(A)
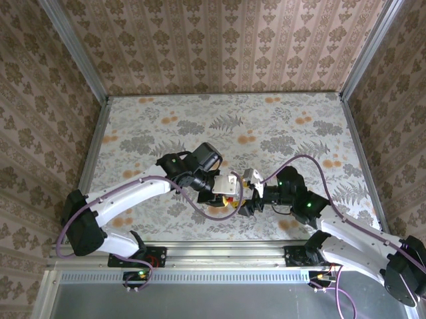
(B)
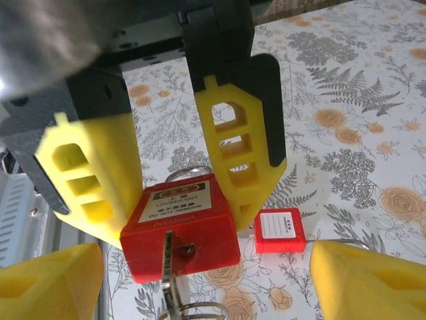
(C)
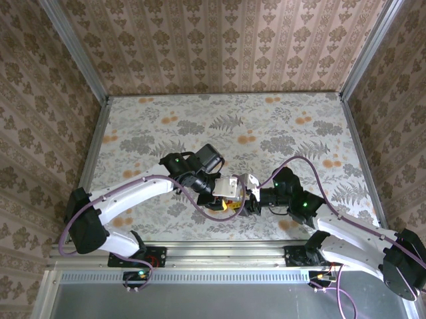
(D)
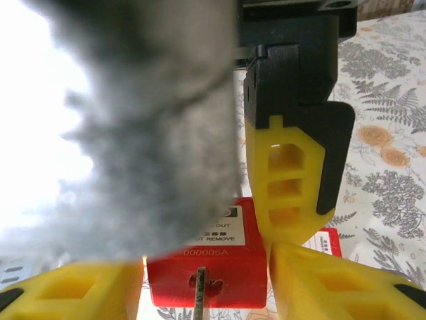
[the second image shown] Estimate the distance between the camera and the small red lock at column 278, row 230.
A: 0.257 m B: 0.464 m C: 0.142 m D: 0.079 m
A
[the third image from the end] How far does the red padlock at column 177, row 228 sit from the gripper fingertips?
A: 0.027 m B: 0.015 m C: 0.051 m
B
